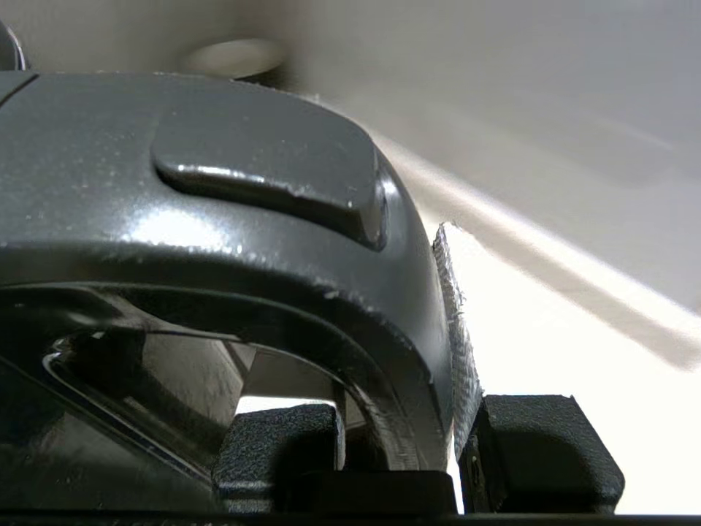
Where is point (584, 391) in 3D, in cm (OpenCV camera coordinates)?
(17.7, 9.8, 35.8)

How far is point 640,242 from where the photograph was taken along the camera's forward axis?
13.63 inches

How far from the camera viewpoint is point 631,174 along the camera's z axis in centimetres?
32.5

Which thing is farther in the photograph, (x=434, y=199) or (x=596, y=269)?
(x=434, y=199)

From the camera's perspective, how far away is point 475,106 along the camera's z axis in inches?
15.22

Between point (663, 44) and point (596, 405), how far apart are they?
24.4cm

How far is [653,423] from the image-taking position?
1.137 feet

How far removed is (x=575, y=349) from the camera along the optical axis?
384 mm

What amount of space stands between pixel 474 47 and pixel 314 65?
0.198 metres

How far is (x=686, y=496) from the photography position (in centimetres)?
31.4

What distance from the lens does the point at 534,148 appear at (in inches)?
14.49

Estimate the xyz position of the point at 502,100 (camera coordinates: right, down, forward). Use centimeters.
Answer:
(11.7, -12.5, 36.7)

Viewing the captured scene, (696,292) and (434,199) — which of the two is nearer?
(696,292)

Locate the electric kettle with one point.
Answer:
(155, 220)

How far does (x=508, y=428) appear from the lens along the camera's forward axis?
0.073m

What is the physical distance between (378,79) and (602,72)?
0.203m

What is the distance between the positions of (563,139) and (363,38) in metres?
0.205

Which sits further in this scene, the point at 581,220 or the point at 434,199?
the point at 434,199
